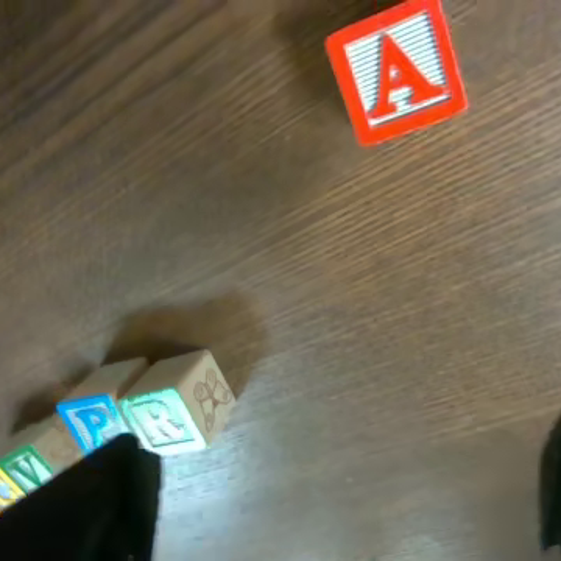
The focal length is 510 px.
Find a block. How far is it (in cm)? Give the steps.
Position in the image: (391, 53)
Opposite edges: (340, 89), (452, 52)
Apparent span = sqrt((452 - 340)^2 + (89 - 52)^2) = 118 px
True span ≈ 3.0 cm
Depth = focal length * true span / apparent span = 510 * 3.0 / 118 = 13.0 cm
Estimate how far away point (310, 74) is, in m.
0.17
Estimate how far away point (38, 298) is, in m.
0.23
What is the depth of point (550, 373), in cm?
18.8
